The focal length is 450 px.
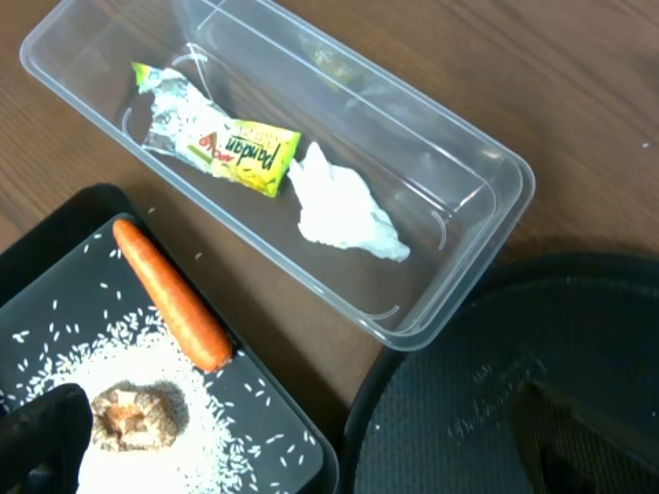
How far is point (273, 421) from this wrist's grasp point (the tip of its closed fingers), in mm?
232

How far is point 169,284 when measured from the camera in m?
0.32

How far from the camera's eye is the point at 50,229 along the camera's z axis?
0.31 m

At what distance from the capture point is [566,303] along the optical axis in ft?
1.08

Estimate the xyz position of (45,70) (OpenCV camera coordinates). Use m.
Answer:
(-0.199, -0.124, 0.298)

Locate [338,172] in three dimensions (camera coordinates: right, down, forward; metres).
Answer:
(0.006, -0.055, 0.331)

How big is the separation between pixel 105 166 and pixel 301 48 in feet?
0.63

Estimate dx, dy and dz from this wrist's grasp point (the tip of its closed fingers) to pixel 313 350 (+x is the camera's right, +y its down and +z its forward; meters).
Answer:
(-0.005, 0.042, 0.231)

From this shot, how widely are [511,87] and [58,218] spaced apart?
1.229ft

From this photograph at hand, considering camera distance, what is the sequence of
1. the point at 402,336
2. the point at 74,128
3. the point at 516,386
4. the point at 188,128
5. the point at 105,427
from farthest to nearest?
1. the point at 74,128
2. the point at 188,128
3. the point at 516,386
4. the point at 105,427
5. the point at 402,336

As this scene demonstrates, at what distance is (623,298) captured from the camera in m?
0.33

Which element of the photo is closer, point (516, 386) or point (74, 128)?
point (516, 386)

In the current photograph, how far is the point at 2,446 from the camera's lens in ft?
0.21

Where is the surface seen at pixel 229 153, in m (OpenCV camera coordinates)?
(-0.078, -0.073, 0.344)

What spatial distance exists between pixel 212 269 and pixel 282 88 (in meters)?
0.16

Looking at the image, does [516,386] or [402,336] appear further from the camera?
[516,386]

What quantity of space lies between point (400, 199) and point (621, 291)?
0.17 m

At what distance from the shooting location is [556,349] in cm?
32.2

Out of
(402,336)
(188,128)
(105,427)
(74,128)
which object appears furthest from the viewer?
(74,128)

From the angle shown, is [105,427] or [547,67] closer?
[105,427]

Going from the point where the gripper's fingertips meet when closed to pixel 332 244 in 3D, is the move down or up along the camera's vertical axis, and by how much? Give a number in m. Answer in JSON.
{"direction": "up", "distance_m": 0.035}

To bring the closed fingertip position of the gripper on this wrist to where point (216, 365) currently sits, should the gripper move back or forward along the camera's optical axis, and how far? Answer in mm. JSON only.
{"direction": "forward", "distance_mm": 208}

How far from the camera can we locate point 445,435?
1.006ft

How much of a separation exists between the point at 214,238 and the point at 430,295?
17.0 centimetres

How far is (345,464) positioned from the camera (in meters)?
0.30

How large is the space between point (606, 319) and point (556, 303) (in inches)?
1.37

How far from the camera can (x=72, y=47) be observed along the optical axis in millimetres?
311
